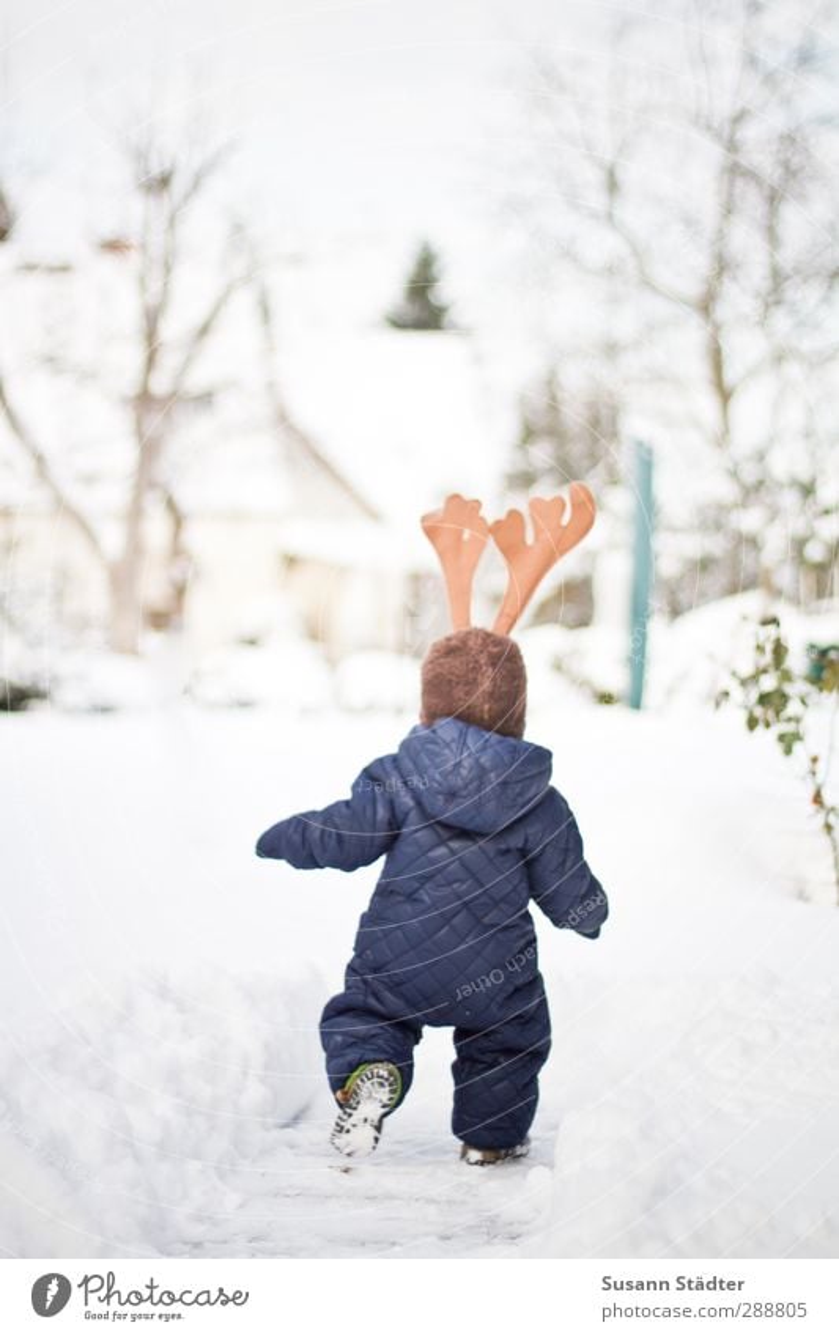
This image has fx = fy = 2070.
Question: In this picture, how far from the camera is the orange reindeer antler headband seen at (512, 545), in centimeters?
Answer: 331.9 cm

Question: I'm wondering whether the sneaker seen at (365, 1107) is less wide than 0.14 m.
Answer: yes

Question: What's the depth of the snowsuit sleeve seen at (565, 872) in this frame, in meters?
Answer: 2.971 m

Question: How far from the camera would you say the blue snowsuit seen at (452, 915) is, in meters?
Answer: 2.959 m

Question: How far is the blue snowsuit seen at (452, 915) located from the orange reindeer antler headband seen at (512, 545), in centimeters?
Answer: 66.6 cm

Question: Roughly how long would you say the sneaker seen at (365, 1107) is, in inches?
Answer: 5.5 in

